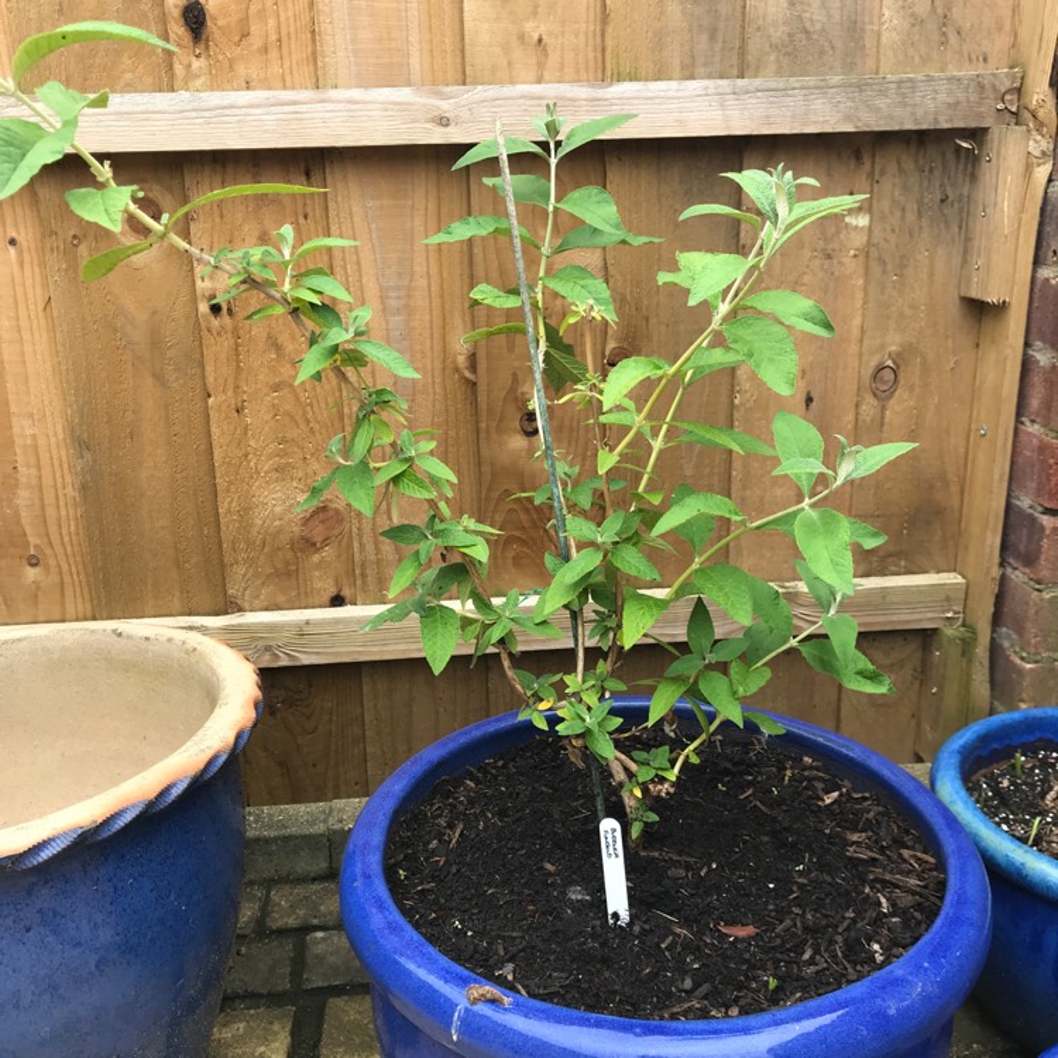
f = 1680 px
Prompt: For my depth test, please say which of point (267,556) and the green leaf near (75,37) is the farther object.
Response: Point (267,556).

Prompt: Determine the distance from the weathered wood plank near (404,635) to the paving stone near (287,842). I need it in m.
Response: 0.29m.

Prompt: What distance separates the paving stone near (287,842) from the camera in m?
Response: 1.99m.

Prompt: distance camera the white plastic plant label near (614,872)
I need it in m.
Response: 1.44m.

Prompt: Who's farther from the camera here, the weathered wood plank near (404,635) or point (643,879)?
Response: The weathered wood plank near (404,635).

